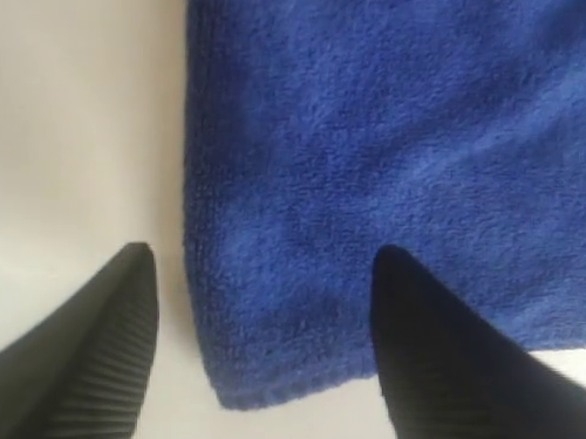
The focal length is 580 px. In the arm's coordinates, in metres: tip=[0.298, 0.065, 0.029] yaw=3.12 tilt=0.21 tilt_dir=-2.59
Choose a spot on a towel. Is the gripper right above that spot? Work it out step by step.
Towel: at (414, 48)
Where the gripper would land: (253, 269)
Error right in the image ≈ 0.034 m
Error up in the image ≈ 0.049 m
Image right, in the arm's axes = (cos(yaw), sin(yaw)) = (cos(3.12), sin(3.12)) = (-1.000, 0.022)
Image up, in the arm's axes = (-sin(yaw), cos(yaw)) = (-0.022, -1.000)
Move = error right × image right + error up × image up = 0.034 × (-1.000, 0.022) + 0.049 × (-0.022, -1.000) = (-0.035, -0.048) m
Goal = tip + move = (0.298, 0.065) + (-0.035, -0.048) = (0.263, 0.017) m
Distance to move = √((-0.035)² + (-0.048)²) = 0.059 m
Lined up (within 0.02 m)? 0.059 ≥ 0.02, so no
